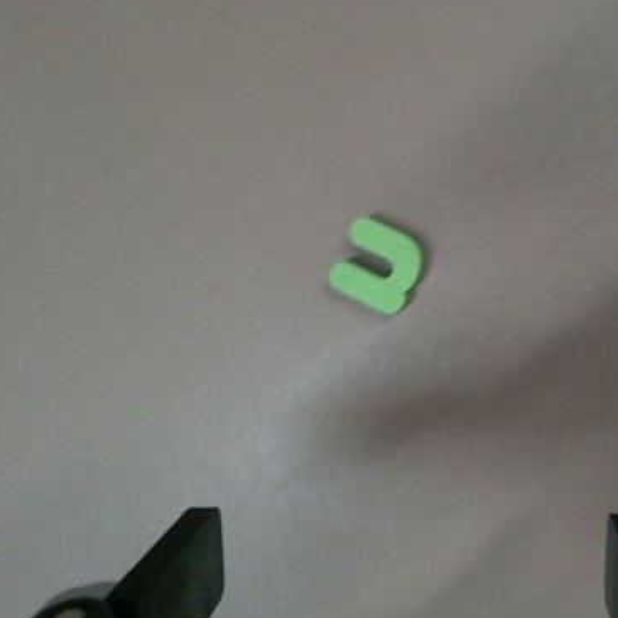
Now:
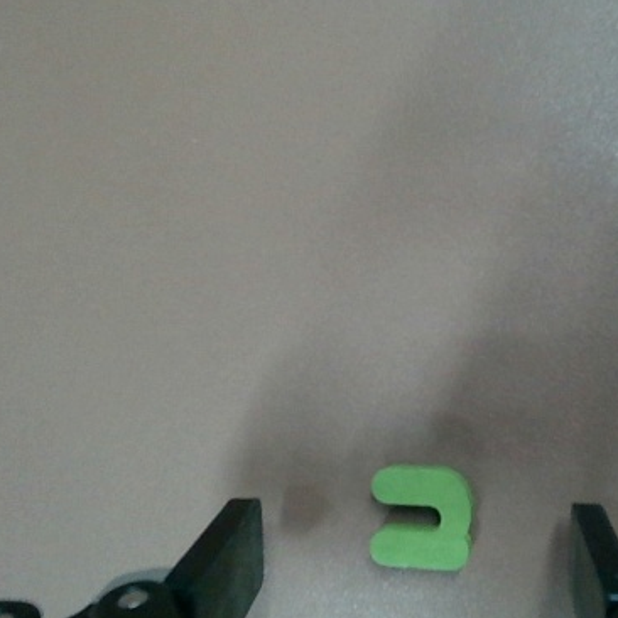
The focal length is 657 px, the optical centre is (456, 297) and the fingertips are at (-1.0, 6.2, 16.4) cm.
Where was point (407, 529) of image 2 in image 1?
[362, 271]
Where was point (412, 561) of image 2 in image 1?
[358, 296]
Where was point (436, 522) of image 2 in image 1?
[387, 273]
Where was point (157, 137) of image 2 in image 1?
out of view
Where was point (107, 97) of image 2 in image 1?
out of view
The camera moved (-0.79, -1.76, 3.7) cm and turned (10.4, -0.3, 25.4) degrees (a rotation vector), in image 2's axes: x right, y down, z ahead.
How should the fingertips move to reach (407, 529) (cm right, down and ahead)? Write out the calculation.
Same point in image 1: (362, 271)
Lens distortion: small
With the camera's turn undone = (362, 271) rotated by (-10.4, 0.3, -25.4) degrees = (388, 430)
Parallax in y = 430 − 529 = -99 px
Pixels from centre = 430 − 297 = 133 px
Depth = (focal length × move down − pixels from centre × move ahead) / parallax = (657 × (-1.76) − 133 × 3.7) / (-99) = (-1156.32 − 492.1) / (-99) = -1648.42 / (-99) = 16.7 cm
Right of the camera = (x − centre x) × depth / focal length = (407 − 456) × 16.7 / 657 = -1.2 cm
Down from the camera = (y − centre y) × depth / focal length = (529 − 297) × 16.7 / 657 = 5.9 cm
Offset = (right, down, depth) − fingertips = (-1.2, 5.9, 16.7) − (-1.0, 6.2, 16.4) = (-0.2, -0.3, 0.3) cm
Is that point where the fingertips would close? yes
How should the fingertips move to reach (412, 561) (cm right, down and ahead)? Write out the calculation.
Same point in image 1: (358, 296)
Lens distortion: small
With the camera's turn undone = (358, 296) rotated by (-10.4, 0.3, -25.4) degrees = (395, 455)
Parallax in y = 455 − 561 = -106 px
Pixels from centre = 455 − 297 = 158 px
Depth = (focal length × move down − pixels from centre × move ahead) / parallax = (657 × (-1.76) − 158 × 3.7) / (-106) = (-1156.32 − 584.6) / (-106) = -1740.92 / (-106) = 16.4 cm
Right of the camera = (x − centre x) × depth / focal length = (412 − 456) × 16.4 / 657 = -1.1 cm
Down from the camera = (y − centre y) × depth / focal length = (561 − 297) × 16.4 / 657 = 6.6 cm
Offset = (right, down, depth) − fingertips = (-1.1, 6.6, 16.4) − (-1.0, 6.2, 16.4) = (-0.1, 0.4, 0.0) cm
Is that point where the fingertips would close? yes
